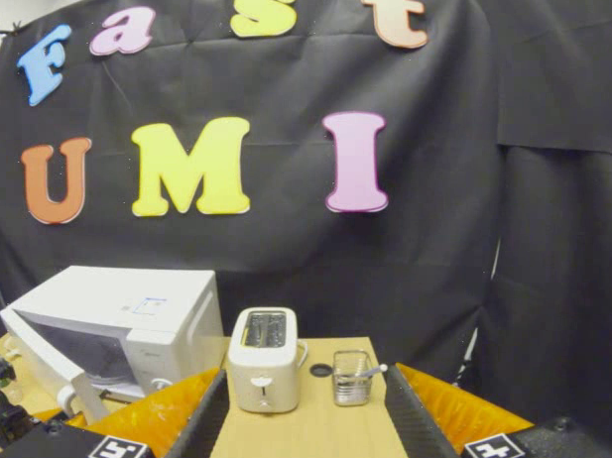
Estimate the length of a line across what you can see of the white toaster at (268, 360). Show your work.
Physical size ≈ 14.2 cm
Edge pixels: (228, 360), (304, 360)
Size in pixels = 304 - 228 = 76 px
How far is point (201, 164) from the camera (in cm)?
85.3
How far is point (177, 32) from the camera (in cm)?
70.1
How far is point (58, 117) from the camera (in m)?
0.736
